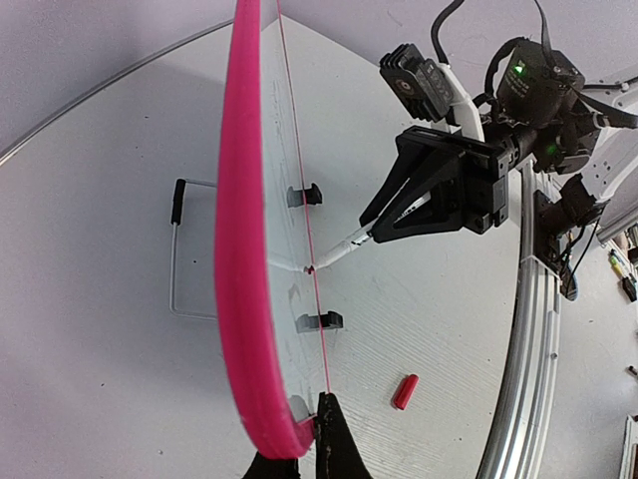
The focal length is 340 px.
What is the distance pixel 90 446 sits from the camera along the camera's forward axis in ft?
0.701

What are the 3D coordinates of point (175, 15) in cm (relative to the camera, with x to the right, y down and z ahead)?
(-23.5, -38.0, 47.7)

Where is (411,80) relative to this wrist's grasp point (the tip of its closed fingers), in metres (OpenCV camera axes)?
(0.065, -0.152, 0.106)

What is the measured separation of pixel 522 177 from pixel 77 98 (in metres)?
0.884

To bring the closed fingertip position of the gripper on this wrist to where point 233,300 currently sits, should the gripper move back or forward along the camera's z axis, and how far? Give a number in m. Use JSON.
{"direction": "back", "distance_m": 0.041}

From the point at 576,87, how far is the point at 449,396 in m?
0.350

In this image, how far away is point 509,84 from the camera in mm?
232

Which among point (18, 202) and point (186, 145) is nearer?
point (18, 202)

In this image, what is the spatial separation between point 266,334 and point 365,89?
636 mm

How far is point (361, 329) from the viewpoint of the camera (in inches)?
14.15

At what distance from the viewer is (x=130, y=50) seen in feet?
1.438

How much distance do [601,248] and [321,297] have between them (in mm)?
797

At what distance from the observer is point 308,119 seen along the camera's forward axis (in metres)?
0.505

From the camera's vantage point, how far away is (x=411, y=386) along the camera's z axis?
33.4 cm

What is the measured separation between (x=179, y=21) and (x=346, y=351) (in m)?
0.592

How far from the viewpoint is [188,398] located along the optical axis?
26.9 cm

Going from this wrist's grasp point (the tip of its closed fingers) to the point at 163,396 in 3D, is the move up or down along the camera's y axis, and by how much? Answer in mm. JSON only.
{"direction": "down", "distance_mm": 94}

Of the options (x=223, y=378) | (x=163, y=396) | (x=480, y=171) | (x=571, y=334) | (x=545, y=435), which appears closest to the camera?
(x=480, y=171)

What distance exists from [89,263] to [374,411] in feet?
1.080

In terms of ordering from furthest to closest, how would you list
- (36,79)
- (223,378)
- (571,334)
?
(571,334), (36,79), (223,378)

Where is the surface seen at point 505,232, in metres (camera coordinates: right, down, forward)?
(0.350, -0.003, 0.541)

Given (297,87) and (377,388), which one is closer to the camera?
(377,388)

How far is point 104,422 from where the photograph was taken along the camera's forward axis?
0.230 metres

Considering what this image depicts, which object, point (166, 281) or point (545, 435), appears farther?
point (545, 435)

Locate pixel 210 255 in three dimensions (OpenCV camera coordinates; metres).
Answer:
(-0.104, 0.023, 0.344)

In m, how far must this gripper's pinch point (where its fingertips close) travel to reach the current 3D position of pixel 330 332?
0.259

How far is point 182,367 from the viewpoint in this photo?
281 mm
